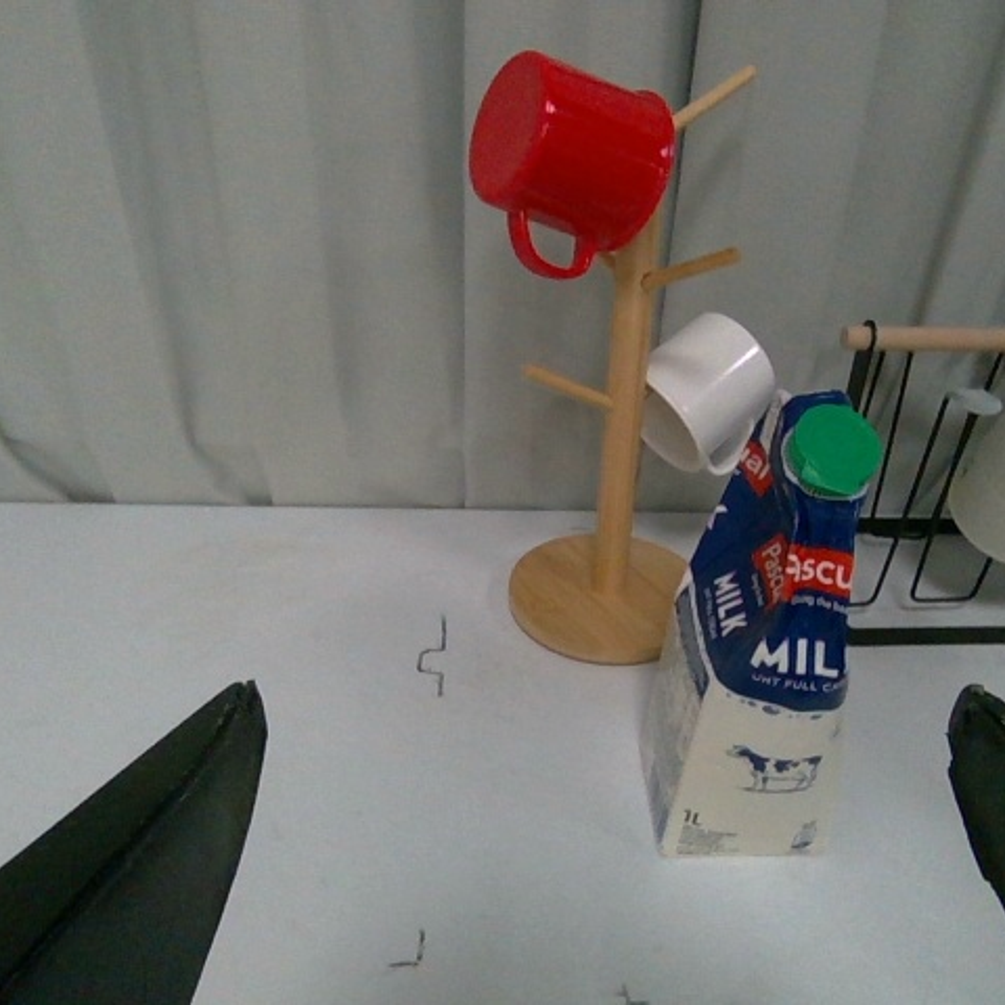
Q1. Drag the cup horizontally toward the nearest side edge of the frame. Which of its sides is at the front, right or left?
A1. Right

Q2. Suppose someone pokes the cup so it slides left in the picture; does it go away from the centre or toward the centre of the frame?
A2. Toward the centre

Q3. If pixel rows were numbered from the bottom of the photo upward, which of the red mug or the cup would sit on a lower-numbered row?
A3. The cup

